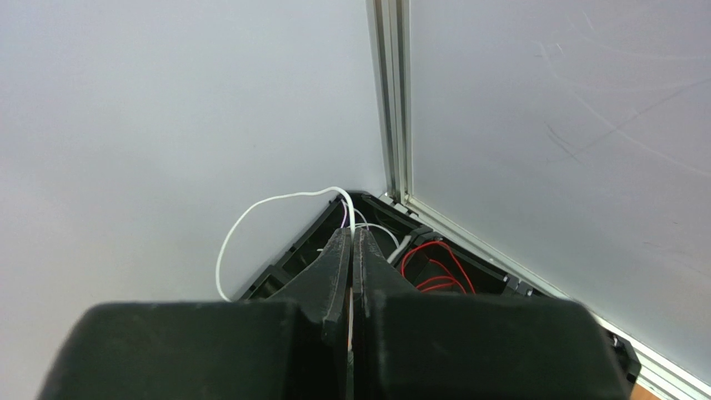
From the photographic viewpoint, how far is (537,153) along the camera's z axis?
0.361 m

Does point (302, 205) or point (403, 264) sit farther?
point (302, 205)

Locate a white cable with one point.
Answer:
[299, 194]

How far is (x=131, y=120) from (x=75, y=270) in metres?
0.125

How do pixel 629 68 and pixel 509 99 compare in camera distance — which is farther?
pixel 509 99

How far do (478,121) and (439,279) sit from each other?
0.207 meters

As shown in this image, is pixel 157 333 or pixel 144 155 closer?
pixel 157 333

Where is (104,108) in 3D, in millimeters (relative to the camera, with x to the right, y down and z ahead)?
(-159, -58, 228)

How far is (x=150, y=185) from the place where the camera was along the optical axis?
0.914 ft

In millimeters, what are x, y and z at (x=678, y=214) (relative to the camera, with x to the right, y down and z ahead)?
(277, 13, 300)

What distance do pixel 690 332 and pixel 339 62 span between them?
468 millimetres

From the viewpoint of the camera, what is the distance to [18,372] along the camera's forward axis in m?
0.277

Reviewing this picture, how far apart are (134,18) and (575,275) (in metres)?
0.518

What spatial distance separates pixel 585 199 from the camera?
0.357m

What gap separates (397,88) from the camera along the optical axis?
0.418 metres

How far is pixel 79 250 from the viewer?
26.2cm

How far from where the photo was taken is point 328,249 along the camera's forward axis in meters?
0.120

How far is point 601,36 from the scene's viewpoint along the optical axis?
25.0cm
